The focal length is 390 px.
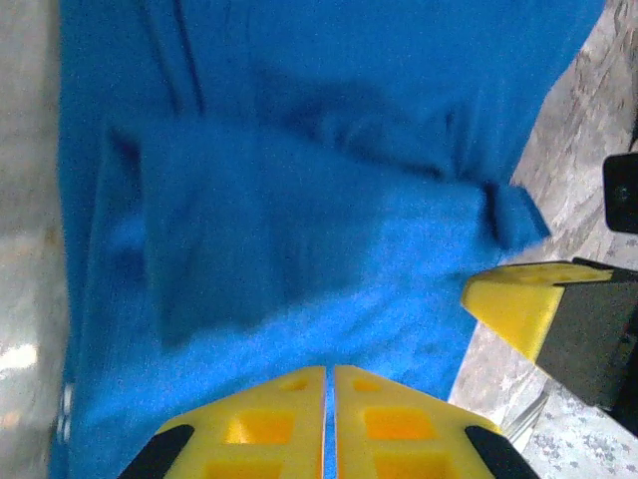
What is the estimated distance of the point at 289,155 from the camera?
11.6 centimetres

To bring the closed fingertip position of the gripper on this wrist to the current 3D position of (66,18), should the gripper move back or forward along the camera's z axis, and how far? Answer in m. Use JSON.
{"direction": "back", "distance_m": 0.017}

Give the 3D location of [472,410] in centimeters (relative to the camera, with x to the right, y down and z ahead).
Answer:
(15.1, 17.4, 39.7)

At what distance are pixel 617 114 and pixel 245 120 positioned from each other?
376 millimetres

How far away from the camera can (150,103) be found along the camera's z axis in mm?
90

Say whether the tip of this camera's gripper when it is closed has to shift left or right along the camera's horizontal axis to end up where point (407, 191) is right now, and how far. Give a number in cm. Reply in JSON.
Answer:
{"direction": "right", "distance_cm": 3.0}

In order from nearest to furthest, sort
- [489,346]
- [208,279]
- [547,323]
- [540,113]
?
[208,279] → [547,323] → [540,113] → [489,346]

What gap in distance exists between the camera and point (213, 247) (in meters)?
0.106

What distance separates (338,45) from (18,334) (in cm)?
11.3

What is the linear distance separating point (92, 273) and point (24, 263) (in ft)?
0.047

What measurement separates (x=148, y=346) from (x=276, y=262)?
1.75 inches

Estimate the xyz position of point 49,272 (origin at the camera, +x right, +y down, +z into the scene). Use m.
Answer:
(-0.067, 0.008, 0.094)

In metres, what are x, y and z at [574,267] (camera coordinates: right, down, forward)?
(0.127, 0.014, 0.196)

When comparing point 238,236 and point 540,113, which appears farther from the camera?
point 540,113

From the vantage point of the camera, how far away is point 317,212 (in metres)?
0.127

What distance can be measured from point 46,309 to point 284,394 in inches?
2.62

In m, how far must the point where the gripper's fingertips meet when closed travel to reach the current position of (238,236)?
0.047

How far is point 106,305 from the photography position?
0.100 m

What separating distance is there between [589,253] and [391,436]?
0.517 meters

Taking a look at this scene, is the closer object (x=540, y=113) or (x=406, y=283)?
(x=406, y=283)

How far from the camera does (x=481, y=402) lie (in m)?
0.412

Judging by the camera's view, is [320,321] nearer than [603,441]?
Yes

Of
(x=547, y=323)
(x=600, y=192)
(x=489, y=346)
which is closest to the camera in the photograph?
(x=547, y=323)

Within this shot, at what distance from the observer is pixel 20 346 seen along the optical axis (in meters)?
0.096

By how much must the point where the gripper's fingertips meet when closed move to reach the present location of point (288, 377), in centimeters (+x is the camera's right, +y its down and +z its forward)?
(-0.9, -0.6, -1.0)

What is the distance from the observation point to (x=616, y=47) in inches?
11.00

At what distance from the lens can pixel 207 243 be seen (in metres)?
0.105
